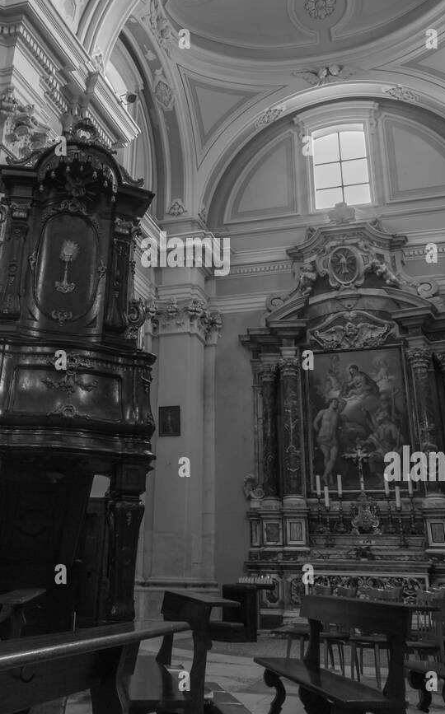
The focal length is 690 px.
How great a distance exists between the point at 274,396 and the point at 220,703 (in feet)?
30.3

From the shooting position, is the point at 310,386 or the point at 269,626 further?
the point at 310,386

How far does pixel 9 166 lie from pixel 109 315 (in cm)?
139

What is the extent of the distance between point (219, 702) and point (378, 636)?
4.20 m

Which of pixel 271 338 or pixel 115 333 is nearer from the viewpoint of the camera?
pixel 115 333

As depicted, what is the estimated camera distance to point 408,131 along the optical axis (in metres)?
12.7

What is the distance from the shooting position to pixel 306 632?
573cm

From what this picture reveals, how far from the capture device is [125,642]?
214cm

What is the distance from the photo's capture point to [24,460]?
4.19 metres

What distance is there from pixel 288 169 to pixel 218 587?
25.1ft

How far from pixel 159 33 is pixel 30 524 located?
1005 cm

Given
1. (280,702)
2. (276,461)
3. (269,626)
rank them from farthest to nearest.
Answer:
(276,461) → (269,626) → (280,702)

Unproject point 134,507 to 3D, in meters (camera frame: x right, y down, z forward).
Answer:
(-0.53, 0.89, 4.19)

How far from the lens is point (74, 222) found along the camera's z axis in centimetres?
503

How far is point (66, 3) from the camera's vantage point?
7429 mm

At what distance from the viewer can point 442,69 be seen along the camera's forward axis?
478 inches

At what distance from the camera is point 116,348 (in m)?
4.42

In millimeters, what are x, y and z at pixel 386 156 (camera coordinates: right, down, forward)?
(3051, -3731, 12723)

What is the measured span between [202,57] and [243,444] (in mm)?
7235

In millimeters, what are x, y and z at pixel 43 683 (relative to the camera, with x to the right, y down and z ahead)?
(-478, 860, 1900)

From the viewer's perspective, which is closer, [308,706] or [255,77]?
[308,706]

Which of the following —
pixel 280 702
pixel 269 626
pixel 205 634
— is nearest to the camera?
pixel 205 634

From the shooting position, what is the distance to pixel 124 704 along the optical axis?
2492 millimetres
